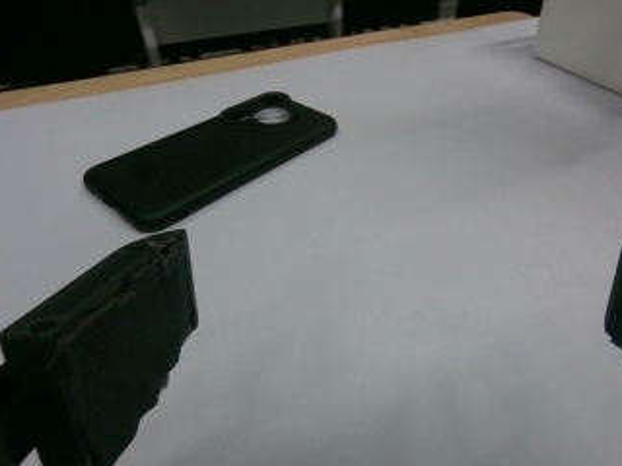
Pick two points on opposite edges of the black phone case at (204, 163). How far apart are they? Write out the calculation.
Actual size: about 16.1 cm
Endpoints: (109, 205), (322, 113)
Apparent size = sqrt((322 - 109)^2 + (205 - 113)^2) = 232 px
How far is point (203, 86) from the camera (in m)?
0.385
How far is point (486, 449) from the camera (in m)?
0.155
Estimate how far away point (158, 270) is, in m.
0.073
